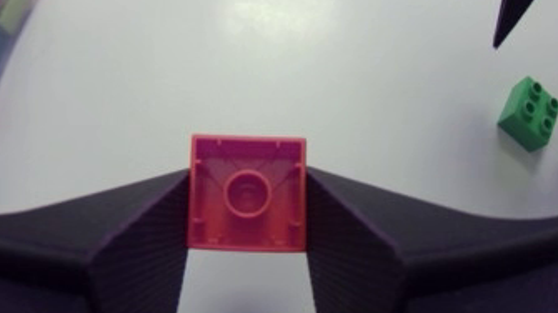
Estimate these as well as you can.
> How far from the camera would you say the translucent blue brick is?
There isn't a translucent blue brick in this view.
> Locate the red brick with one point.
(247, 192)
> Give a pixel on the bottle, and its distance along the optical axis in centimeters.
This image doesn't seem to have a bottle in it.
